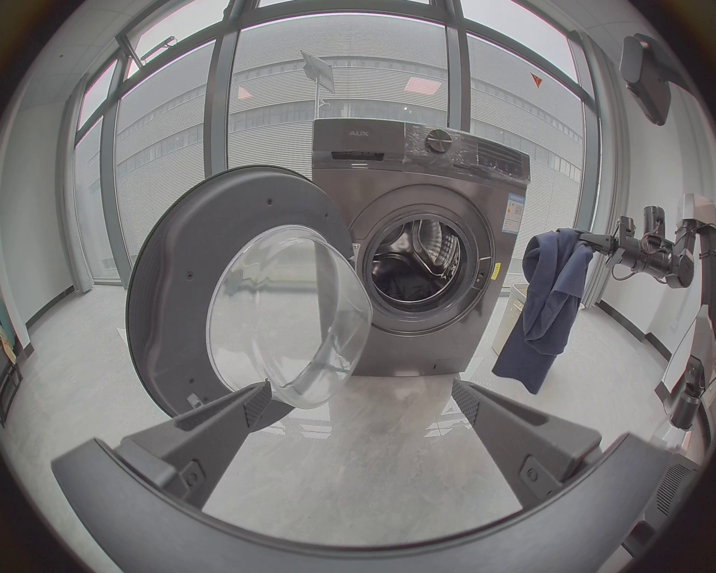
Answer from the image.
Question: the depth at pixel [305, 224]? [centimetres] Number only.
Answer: 29.3

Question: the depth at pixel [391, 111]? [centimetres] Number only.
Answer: 87.5

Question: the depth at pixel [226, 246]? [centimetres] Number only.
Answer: 18.5

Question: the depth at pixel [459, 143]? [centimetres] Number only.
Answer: 36.4

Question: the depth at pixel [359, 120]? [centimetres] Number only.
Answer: 35.6

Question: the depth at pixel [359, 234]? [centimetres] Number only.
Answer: 48.9

